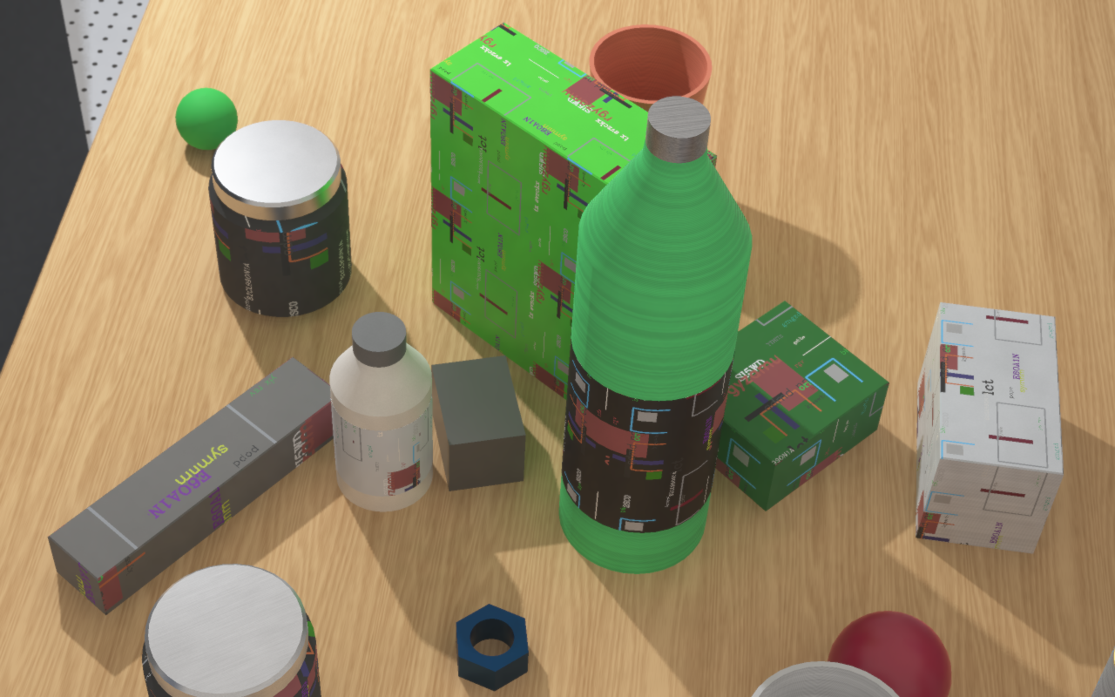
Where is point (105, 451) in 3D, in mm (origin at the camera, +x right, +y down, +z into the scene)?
(-272, 62, 1146)

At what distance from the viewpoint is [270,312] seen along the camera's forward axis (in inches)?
47.81

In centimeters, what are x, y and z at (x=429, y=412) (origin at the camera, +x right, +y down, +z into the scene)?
(-7.3, 3.7, 109.0)

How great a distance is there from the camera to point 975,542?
1122mm

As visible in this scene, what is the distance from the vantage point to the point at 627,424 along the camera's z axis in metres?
1.00

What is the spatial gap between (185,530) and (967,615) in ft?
1.48

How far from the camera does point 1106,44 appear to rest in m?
1.45

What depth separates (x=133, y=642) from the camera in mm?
1057

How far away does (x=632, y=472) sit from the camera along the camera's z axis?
103.3cm

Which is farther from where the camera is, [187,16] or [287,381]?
[187,16]

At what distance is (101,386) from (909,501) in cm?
50.2

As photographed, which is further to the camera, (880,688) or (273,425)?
(273,425)

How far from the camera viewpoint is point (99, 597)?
105.6cm

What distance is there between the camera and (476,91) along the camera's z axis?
1080mm

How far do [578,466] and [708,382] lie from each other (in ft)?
0.35

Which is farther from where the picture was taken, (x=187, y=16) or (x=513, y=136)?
(x=187, y=16)

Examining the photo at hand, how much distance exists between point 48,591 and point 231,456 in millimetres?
127
